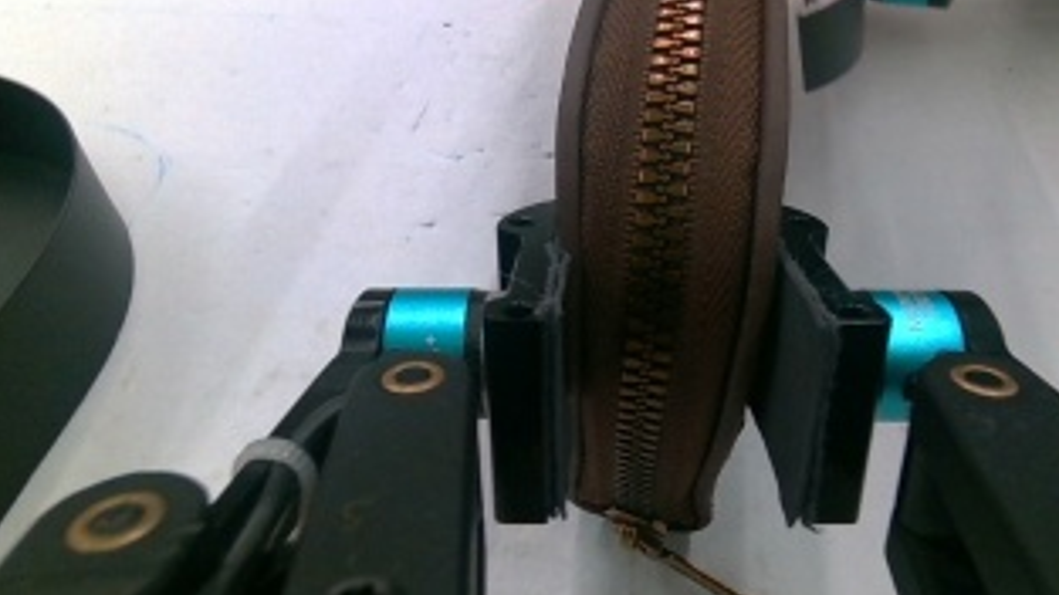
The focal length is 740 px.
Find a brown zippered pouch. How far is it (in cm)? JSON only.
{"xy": [674, 72], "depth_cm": 8.5}
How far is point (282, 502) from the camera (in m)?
0.064
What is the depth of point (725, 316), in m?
0.088
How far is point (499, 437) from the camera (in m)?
0.081
